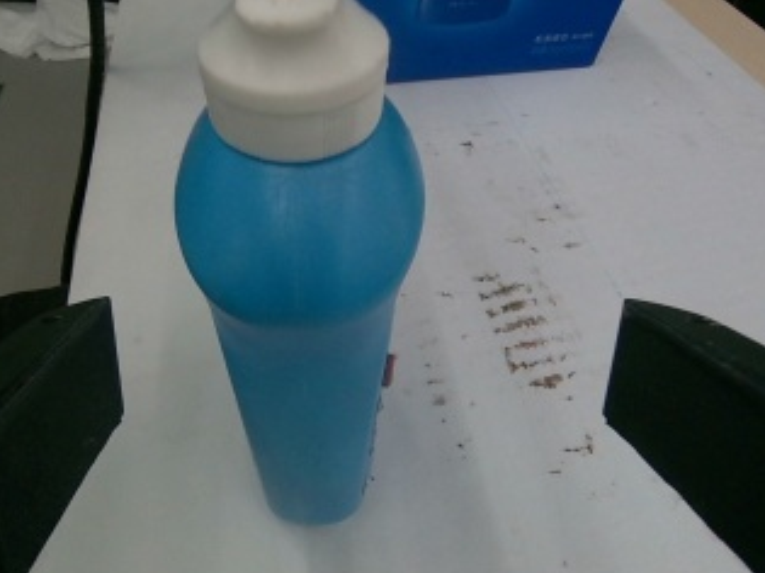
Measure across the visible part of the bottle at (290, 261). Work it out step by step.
Actual size ≈ 4.4 cm
Opposite edges: (185, 261), (411, 261)
Size in the image = 411 - 185 = 226 px
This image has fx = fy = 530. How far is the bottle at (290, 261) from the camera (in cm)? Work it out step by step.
Depth = focal length * actual size / size in the image = 530 * 4.4 / 226 = 10.3 cm
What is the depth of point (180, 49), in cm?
44.4
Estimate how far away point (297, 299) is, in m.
0.10
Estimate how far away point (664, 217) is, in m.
0.32
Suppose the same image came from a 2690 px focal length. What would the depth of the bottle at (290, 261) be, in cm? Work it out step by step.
Depth = focal length * actual size / size in the image = 2690 * 4.4 / 226 = 52.4 cm
